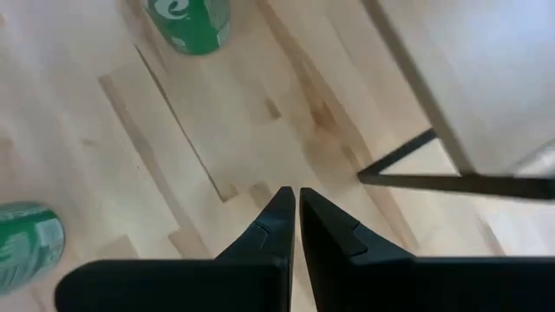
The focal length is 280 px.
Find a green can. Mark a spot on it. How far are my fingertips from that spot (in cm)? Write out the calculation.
Where the fingertips would meet: pixel (302, 201), depth ≈ 10.9 cm
Green can: pixel (31, 230), depth ≈ 20.6 cm
Ahead = object depth − fingertip depth = 20.6 − 10.9 = 9.7 cm
Right of the fingertips ≈ -19.1 cm
Down from the fingertips ≈ 3.8 cm
Total distance = √(ahead² + right² + down²) = √(9.7² + (-19.1)² + 3.8²) = 21.8 cm
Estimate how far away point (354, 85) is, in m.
0.27
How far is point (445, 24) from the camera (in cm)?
12.9
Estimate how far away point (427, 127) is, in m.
0.28
